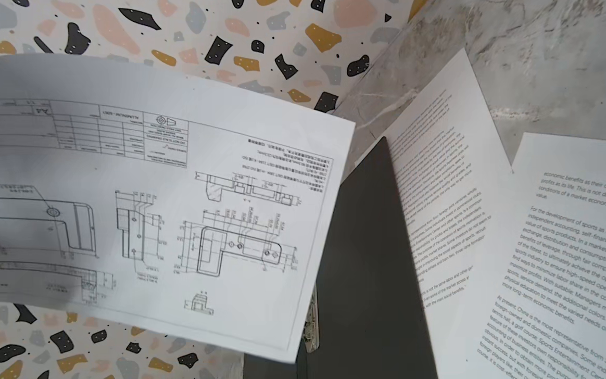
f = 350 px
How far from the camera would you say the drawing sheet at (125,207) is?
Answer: 24.3 centimetres
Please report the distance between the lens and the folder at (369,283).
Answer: 40.6 centimetres
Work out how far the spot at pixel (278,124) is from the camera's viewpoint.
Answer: 22.5 centimetres
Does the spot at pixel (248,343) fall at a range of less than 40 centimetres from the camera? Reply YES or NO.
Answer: YES
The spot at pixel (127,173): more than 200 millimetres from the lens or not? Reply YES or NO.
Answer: YES
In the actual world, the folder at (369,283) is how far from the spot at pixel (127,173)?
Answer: 27.3 centimetres
